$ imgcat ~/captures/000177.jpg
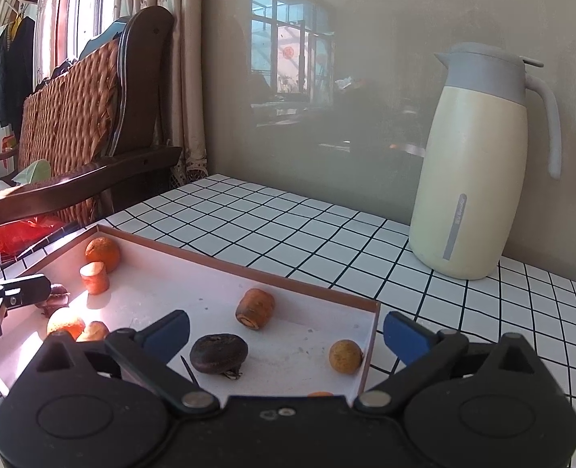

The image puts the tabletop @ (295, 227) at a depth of 42.8 cm.
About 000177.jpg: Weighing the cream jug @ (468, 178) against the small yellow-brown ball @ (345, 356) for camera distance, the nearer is the small yellow-brown ball.
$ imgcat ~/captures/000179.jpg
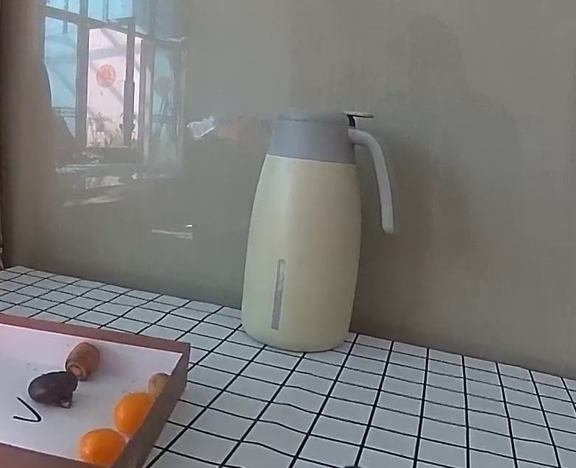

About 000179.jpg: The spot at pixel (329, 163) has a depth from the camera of 60.1 cm.
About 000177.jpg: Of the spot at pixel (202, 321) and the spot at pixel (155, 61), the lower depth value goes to the spot at pixel (202, 321).
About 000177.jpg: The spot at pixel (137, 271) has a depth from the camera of 30.9 cm.
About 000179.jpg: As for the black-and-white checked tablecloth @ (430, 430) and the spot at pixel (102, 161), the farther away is the spot at pixel (102, 161).
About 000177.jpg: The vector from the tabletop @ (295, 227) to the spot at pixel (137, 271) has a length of 22.2 cm.
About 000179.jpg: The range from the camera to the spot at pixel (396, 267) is 71.8 cm.
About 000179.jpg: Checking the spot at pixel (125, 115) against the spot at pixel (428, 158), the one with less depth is the spot at pixel (428, 158).
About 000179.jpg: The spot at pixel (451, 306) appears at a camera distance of 70.3 cm.
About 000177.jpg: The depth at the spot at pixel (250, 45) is 51.2 cm.
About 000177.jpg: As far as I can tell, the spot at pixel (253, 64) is 52.7 cm from the camera.
